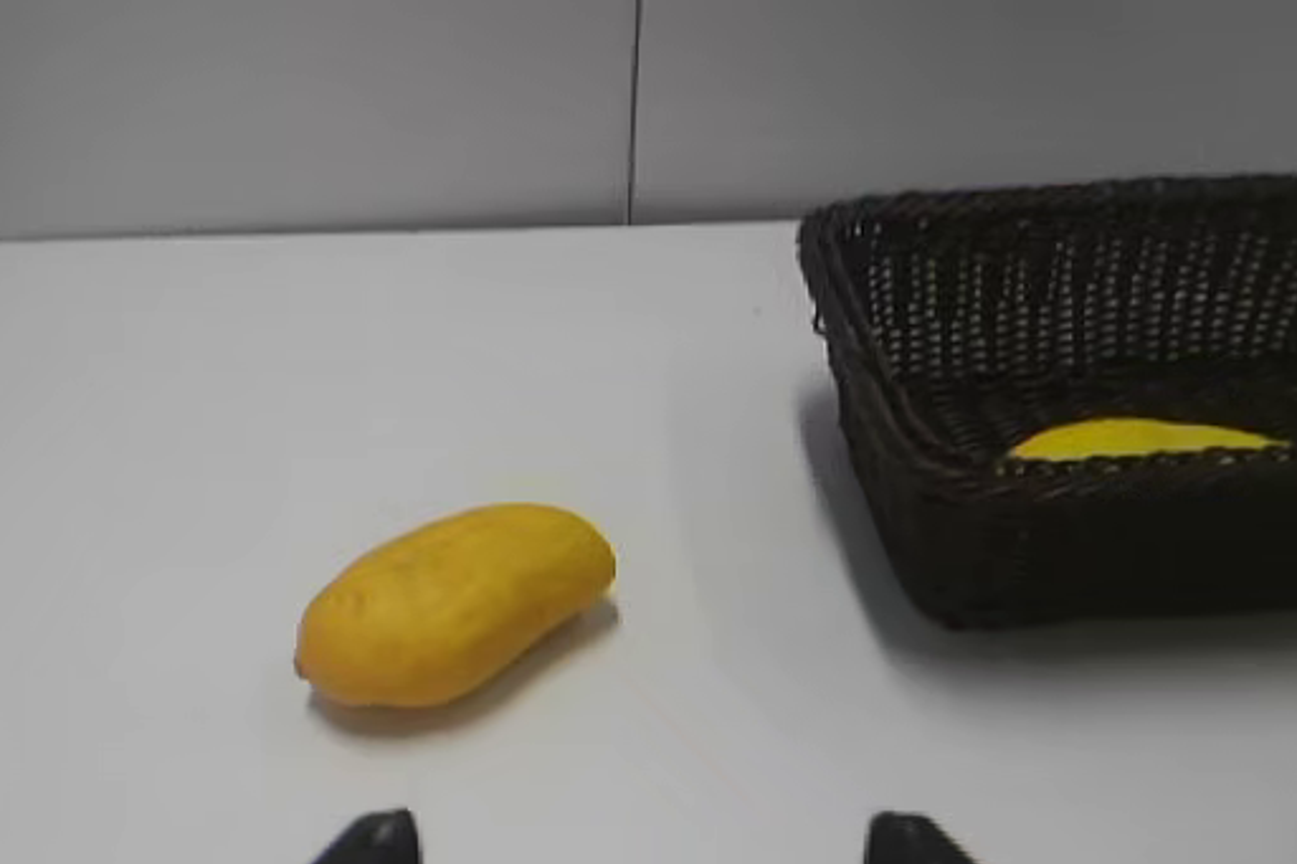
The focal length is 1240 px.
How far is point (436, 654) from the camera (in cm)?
40.6
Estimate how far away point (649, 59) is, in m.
0.67
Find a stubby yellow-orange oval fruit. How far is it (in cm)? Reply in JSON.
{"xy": [449, 601], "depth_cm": 41.1}
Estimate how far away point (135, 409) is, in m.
0.56
